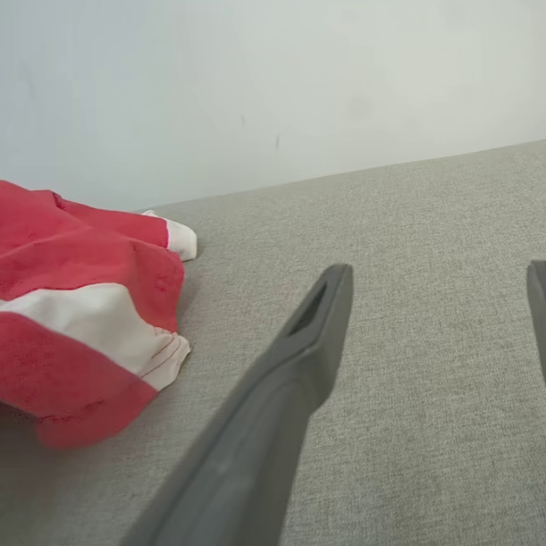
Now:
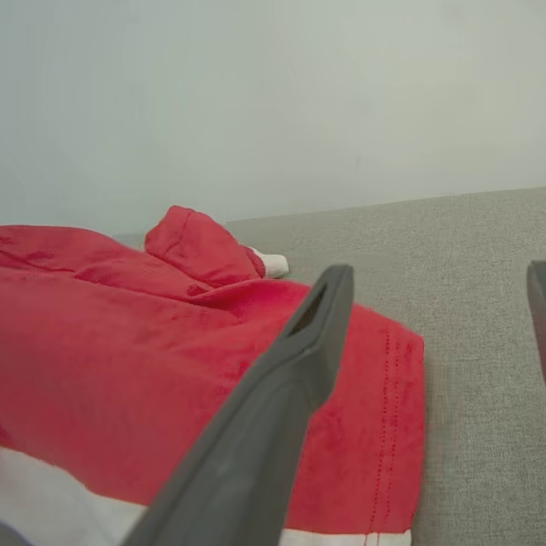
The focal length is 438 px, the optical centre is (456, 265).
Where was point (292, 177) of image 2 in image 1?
[202, 161]
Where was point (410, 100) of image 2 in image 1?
[320, 74]
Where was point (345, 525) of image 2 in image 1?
hidden
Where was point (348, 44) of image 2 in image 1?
[248, 17]
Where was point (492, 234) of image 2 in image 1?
[403, 200]
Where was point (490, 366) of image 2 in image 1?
[394, 322]
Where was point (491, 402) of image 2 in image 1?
[394, 354]
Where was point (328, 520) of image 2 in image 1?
hidden
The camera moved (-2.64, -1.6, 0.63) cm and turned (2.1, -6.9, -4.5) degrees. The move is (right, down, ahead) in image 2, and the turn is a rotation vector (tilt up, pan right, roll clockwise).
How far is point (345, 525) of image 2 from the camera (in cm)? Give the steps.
In image 1: hidden, so can't triangulate
Depth ≈ 16.4 cm
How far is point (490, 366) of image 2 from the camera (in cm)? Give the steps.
In image 1: (394, 322)
Lens distortion: small
Without the rotation = (394, 322) rotated by (-2.1, 6.9, 4.5) degrees = (442, 335)
Shift in x = 442 − 490 = -48 px
Pixels from centre = 442 − 456 = -14 px
Depth = (focal length × move right − pixels from centre × move ahead) ÷ shift = (438 × (-2.64) − (-14) × 0.63) ÷ (-48) = (-1156.32 − (-8.82)) ÷ (-48) = -1147.5 ÷ (-48) = 23.9 cm
